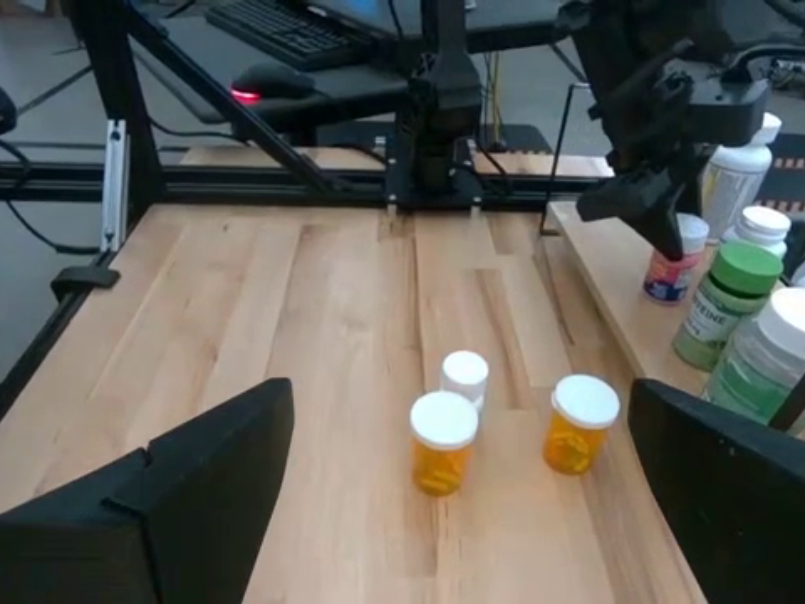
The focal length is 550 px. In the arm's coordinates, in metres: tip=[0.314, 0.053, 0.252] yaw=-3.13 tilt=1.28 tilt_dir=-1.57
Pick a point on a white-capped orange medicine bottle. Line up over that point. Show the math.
White-capped orange medicine bottle: pixel (582, 396)
Going straight down, the gripper lands: below the picture
Gap right in the picture ≈ 0.112 m
Gap up in the picture ≈ 0.194 m
Picture right, in the arm's axes = (cos(yaw), sin(yaw)) = (cos(-3.13), sin(-3.13)) = (-1.000, -0.012)
Picture up, in the arm's axes = (-sin(yaw), cos(yaw)) = (0.012, -1.000)
Move = gap right × picture right + gap up × picture up = 0.112 × (-1.000, -0.012) + 0.194 × (0.012, -1.000) = (-0.110, -0.195) m
Target = tip + move = (0.314, 0.053) + (-0.110, -0.195) = (0.204, -0.142) m
Length of the move = √((-0.110)² + (-0.195)²) = 0.224 m
Lined up before moving (within 0.02 m)? 0.224 ≥ 0.02, so no
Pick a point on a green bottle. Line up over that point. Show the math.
Green bottle: pixel (735, 287)
Going straight down, the gripper lands: below the picture
Gap right in the picture ≈ 0.227 m
Gap up in the picture ≈ 0.251 m
Picture right, in the arm's axes = (cos(yaw), sin(yaw)) = (cos(-3.13), sin(-3.13)) = (-1.000, -0.012)
Picture up, in the arm's axes = (-sin(yaw), cos(yaw)) = (0.012, -1.000)
Move = gap right × picture right + gap up × picture up = 0.227 × (-1.000, -0.012) + 0.251 × (0.012, -1.000) = (-0.224, -0.254) m
Target = tip + move = (0.314, 0.053) + (-0.224, -0.254) = (0.090, -0.201) m
Length of the move = √((-0.224)² + (-0.254)²) = 0.339 m
Lined up before moving (within 0.02 m)? 0.339 ≥ 0.02, so no
